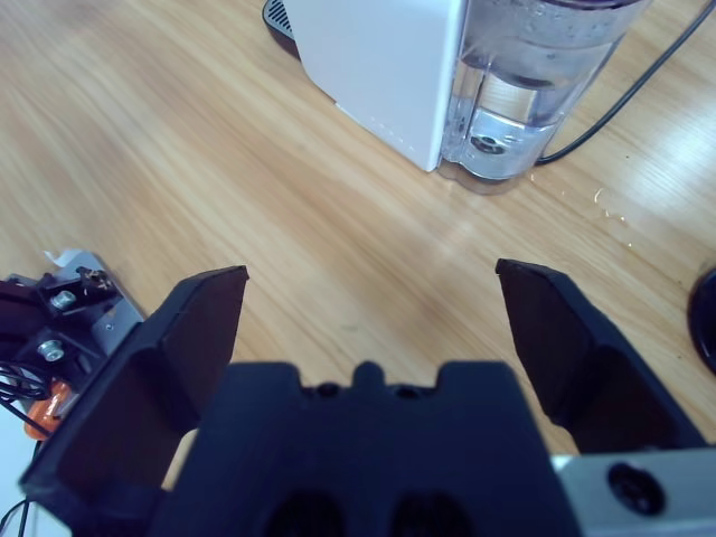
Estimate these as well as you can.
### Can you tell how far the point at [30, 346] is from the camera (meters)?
0.249 m

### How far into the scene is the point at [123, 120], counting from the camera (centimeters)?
36.0 cm

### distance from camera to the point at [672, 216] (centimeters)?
27.6 cm

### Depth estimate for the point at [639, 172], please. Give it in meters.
0.289 m

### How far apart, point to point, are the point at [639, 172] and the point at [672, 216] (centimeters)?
4.7 cm

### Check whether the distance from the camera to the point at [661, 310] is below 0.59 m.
yes

